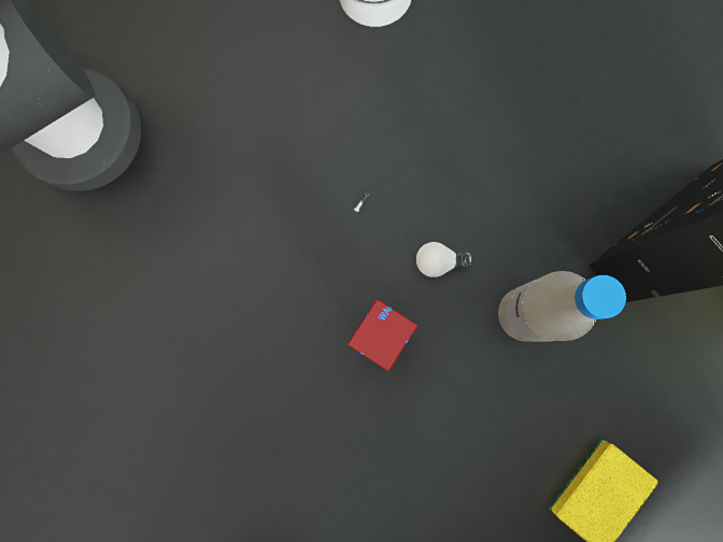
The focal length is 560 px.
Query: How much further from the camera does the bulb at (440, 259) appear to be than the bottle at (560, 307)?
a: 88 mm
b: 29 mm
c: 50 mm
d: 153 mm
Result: d
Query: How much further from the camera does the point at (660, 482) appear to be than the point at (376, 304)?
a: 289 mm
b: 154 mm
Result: b
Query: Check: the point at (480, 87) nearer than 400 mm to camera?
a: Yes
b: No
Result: b
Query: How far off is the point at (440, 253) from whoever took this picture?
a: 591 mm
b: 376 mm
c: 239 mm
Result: a
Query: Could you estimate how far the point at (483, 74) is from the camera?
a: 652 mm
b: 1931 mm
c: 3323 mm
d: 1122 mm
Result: a
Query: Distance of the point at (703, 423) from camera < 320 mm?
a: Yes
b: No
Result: b
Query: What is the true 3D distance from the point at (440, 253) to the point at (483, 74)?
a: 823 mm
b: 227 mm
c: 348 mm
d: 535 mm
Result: b
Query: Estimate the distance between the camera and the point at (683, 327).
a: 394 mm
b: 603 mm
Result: b
